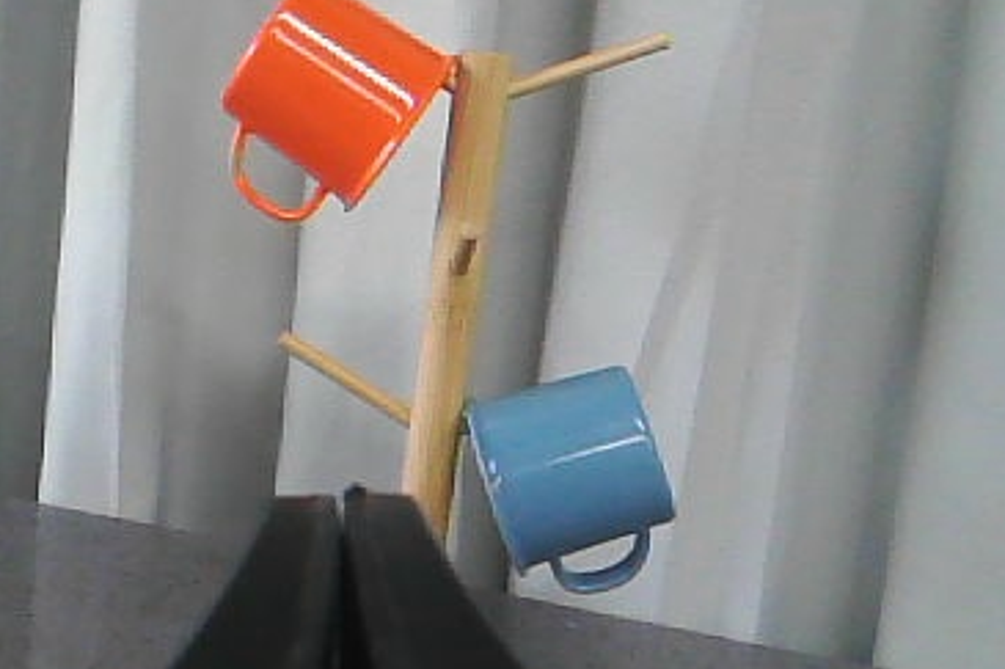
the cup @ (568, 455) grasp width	6.9 centimetres.
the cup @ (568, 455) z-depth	53.0 centimetres.
